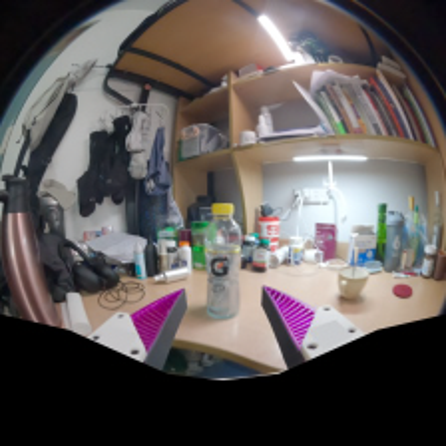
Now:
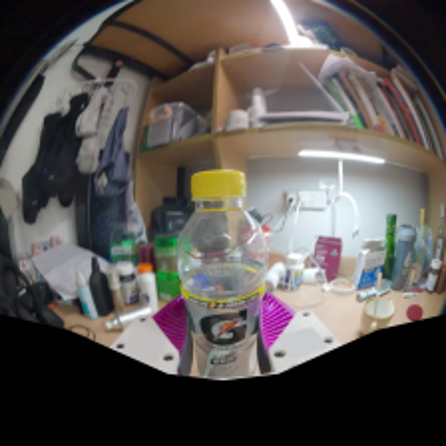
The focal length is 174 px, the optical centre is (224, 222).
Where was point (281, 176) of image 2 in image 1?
[290, 176]
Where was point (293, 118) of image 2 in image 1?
[281, 137]
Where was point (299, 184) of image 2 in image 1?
[305, 182]
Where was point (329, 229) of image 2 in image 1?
[332, 220]
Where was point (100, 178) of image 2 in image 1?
[148, 182]
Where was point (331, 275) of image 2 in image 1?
[328, 256]
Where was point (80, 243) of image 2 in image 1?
[129, 231]
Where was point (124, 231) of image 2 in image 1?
[167, 221]
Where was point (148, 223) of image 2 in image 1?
[185, 216]
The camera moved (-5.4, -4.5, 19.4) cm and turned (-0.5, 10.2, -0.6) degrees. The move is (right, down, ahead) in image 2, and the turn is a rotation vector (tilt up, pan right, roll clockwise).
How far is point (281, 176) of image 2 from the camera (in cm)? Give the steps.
Same point in image 1: (290, 176)
Lens distortion: too large to triangulate
Estimated depth ≈ 74.5 cm
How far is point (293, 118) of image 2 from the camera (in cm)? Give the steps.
Same point in image 1: (281, 137)
Lens distortion: too large to triangulate
Estimated depth ≈ 29.9 cm
